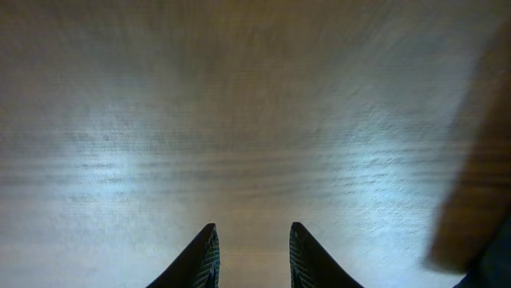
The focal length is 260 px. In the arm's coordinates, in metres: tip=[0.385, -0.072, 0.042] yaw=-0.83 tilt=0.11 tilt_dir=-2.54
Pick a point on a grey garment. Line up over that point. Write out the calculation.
Grey garment: at (490, 274)
Where the gripper would land: (256, 155)
Offset right in the image ~ 0.165 m
Offset up in the image ~ -0.092 m
Image right, in the arm's axes = (cos(yaw), sin(yaw)) = (cos(-0.83), sin(-0.83)) = (0.675, -0.738)
Image up, in the arm's axes = (-sin(yaw), cos(yaw)) = (0.738, 0.675)
Move = offset right * image right + offset up * image up = 0.165 * (0.675, -0.738) + (-0.092) * (0.738, 0.675) = (0.043, -0.184) m
Target = tip + move = (0.385, -0.072) + (0.043, -0.184) = (0.428, -0.256) m
Length of the move = sqrt(0.043**2 + (-0.184)**2) = 0.189 m
Lined up to begin with (within 0.02 m)? 0.189 >= 0.02, so no
